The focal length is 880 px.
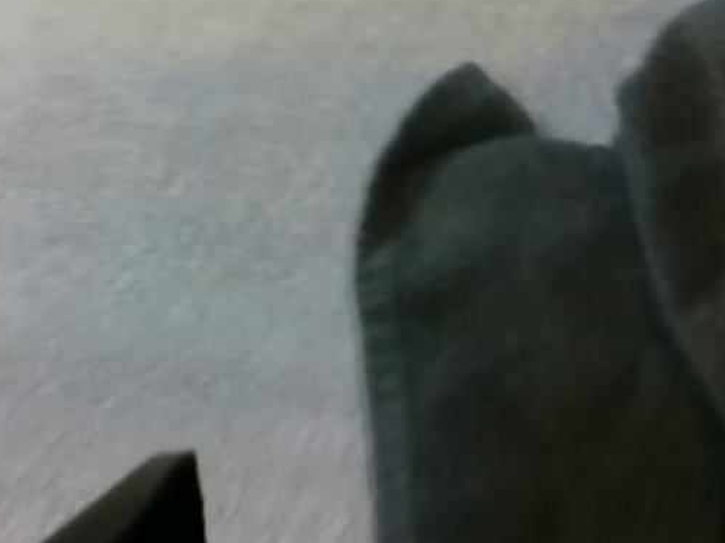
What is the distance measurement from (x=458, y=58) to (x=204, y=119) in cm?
10.6

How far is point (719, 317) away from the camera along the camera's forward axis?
262 mm

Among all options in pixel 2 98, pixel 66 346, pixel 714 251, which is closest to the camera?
pixel 714 251

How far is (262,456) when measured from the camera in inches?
11.90

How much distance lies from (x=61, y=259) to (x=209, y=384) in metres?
0.085

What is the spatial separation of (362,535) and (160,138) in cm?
18.3

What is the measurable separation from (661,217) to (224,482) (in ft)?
0.549

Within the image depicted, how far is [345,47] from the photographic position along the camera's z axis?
0.371 metres

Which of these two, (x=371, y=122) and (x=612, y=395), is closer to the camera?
(x=612, y=395)

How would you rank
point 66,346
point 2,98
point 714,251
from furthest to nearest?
point 2,98
point 66,346
point 714,251

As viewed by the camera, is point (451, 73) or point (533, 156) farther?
point (451, 73)

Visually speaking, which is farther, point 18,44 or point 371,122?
point 18,44

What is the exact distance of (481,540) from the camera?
10.71 inches

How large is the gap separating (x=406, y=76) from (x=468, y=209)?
85 mm

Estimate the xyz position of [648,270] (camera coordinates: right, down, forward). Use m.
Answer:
(0.090, 0.000, 0.274)

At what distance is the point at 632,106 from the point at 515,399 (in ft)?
0.326

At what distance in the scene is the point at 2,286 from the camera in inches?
13.95

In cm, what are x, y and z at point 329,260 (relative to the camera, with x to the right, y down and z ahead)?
(-1.2, -0.4, 33.0)

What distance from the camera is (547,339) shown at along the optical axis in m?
0.281

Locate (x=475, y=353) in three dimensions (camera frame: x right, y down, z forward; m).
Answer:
(0.037, 0.027, 0.288)

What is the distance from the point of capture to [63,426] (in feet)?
1.059

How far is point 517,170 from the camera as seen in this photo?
30.0 cm

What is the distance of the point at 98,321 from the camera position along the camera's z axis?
33.9 cm
